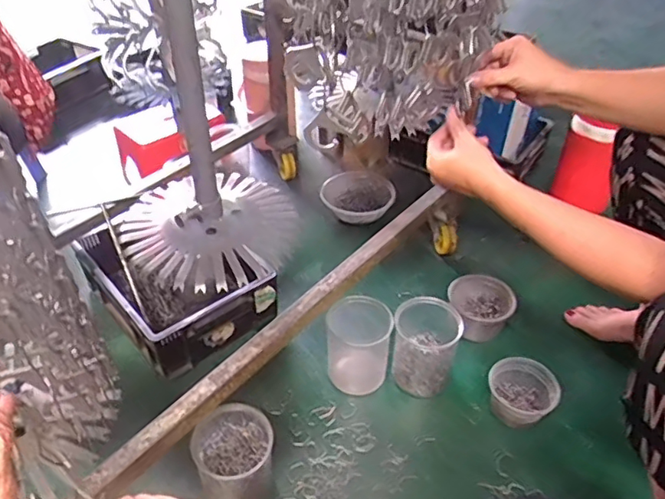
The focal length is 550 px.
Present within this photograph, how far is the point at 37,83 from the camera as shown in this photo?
1.236 meters

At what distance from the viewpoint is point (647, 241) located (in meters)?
0.574

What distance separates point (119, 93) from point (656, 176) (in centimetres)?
83.6

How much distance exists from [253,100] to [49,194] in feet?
2.040

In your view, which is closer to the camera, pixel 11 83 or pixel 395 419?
pixel 395 419

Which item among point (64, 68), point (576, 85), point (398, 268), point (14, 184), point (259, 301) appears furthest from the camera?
point (64, 68)

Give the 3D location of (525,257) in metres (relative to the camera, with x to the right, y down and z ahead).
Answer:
(0.391, 0.018, 1.137)

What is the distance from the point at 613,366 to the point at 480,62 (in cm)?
55.7

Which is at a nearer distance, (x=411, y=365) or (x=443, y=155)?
(x=443, y=155)

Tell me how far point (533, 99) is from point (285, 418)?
0.591 metres

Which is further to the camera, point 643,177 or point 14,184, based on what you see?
point 643,177

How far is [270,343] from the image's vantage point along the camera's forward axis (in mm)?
789

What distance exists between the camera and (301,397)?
0.906 meters

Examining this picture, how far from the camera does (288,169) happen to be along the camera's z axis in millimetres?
1389

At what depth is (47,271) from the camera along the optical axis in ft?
1.313

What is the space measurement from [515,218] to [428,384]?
360 mm

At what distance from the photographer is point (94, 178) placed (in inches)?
57.22

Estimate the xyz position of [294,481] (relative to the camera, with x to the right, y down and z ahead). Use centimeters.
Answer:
(-5.6, 34.1, 79.9)

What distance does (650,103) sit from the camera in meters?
0.686

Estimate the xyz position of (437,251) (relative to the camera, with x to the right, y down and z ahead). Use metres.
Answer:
(0.225, 0.004, 1.204)

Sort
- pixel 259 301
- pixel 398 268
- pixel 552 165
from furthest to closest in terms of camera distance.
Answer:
pixel 552 165 → pixel 398 268 → pixel 259 301

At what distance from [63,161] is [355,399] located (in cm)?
105.4

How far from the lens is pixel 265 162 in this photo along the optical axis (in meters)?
1.404
